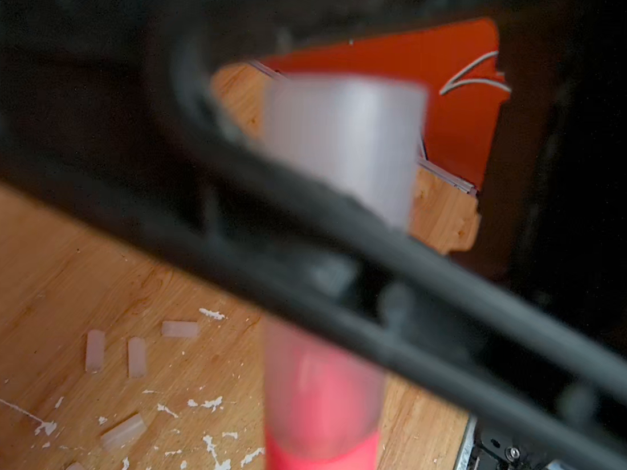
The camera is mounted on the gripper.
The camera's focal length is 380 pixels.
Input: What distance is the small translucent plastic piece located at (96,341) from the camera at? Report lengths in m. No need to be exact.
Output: 0.38 meters
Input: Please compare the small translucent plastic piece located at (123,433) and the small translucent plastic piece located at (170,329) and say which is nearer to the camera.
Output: the small translucent plastic piece located at (123,433)
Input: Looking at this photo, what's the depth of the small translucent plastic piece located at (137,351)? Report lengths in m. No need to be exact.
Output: 0.39 meters
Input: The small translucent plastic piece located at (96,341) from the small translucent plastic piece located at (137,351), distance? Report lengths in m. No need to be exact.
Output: 0.04 meters
